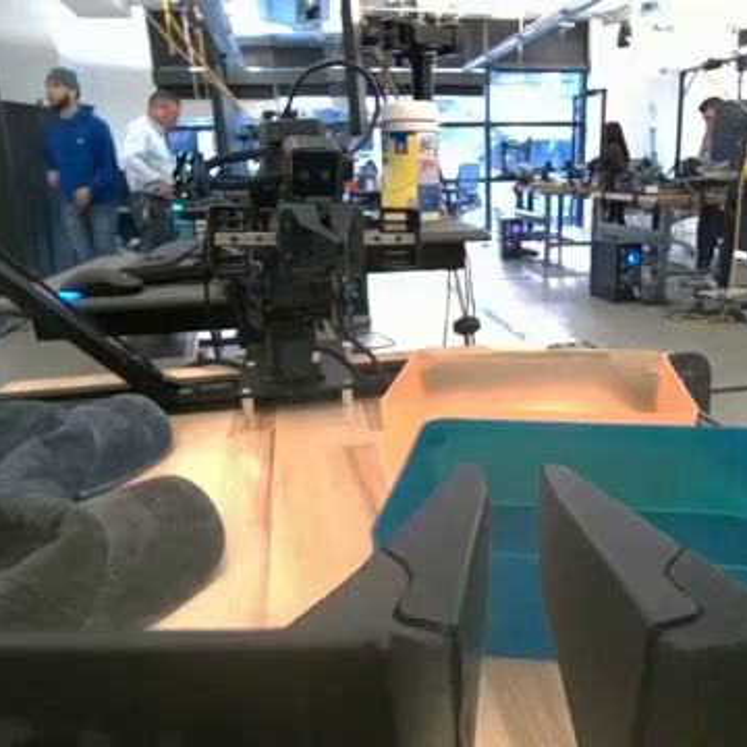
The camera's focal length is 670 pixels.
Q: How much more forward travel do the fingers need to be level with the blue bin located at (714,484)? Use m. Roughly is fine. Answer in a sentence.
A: Looking down the gripper's axis, the fingertips are behind the blue bin located at (714,484) by 0.33 m.
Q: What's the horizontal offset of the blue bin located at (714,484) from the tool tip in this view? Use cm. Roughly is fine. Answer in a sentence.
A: The sideways correction needed to align the end effector with the blue bin located at (714,484) is 17 cm right.
